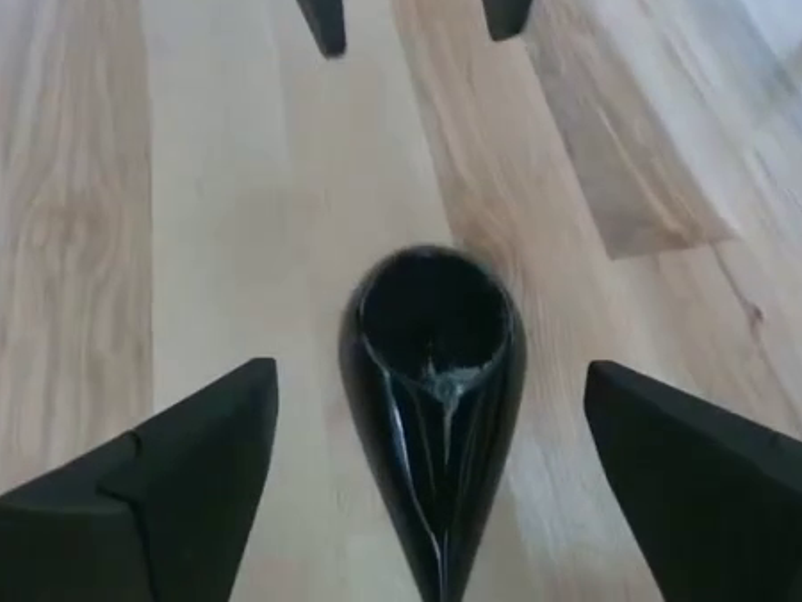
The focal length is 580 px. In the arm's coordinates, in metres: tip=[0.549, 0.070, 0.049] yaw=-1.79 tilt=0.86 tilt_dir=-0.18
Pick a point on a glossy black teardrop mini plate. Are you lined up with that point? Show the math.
Glossy black teardrop mini plate: pixel (432, 380)
Where the gripper would land if lowered vertically: (430, 413)
Offset right in the image ≈ 0.000 m
Offset up in the image ≈ 0.007 m
Image right, in the arm's axes = (cos(yaw), sin(yaw)) = (cos(-1.79), sin(-1.79)) = (-0.217, -0.976)
Image up, in the arm's axes = (-sin(yaw), cos(yaw)) = (0.976, -0.217)
Move = offset right * image right + offset up * image up = 0.000 * (-0.217, -0.976) + 0.007 * (0.976, -0.217) = (0.007, -0.002) m
Goal = tip + move = (0.549, 0.070) + (0.007, -0.002) = (0.556, 0.068) m
Distance to move = sqrt(0.007^2 + (-0.002)^2) = 0.007 m
Lined up (within 0.02 m)? 0.007 < 0.02, so yes
